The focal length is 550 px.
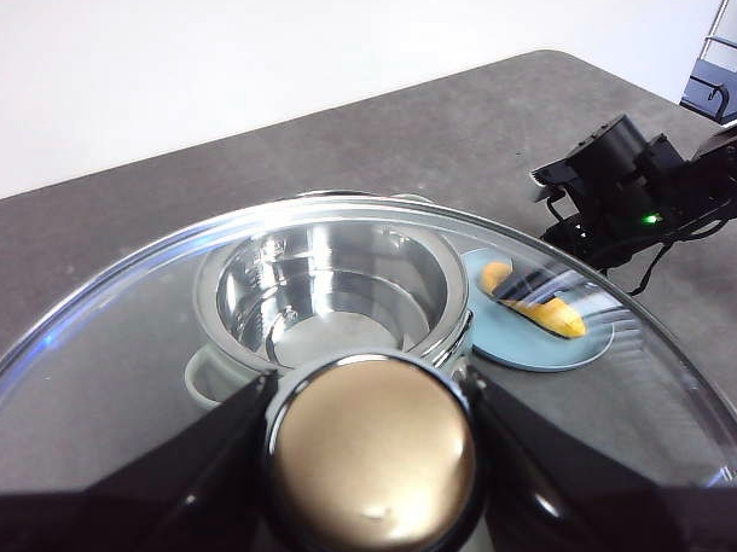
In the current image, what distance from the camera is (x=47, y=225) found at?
741 millimetres

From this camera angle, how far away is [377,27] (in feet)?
3.09

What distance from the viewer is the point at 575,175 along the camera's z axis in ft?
1.71

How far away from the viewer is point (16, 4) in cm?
65.3

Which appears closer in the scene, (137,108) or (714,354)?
(714,354)

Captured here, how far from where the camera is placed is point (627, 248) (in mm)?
524

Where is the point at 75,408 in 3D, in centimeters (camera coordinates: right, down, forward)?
(-27.8, 12.7, 52.6)

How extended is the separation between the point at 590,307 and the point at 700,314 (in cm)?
54.3

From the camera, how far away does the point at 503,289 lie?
2.038 feet

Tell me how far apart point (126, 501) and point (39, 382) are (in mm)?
114

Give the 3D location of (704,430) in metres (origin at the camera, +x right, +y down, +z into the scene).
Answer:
(0.097, 0.045, 0.158)

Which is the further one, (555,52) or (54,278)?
(555,52)

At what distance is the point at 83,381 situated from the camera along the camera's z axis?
54.5 cm

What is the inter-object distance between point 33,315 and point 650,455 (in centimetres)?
65.9

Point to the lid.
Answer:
(109, 348)

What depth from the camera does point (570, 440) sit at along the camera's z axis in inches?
3.69

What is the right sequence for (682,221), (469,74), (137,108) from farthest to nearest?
(469,74) > (137,108) > (682,221)

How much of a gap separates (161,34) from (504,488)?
2.706 feet
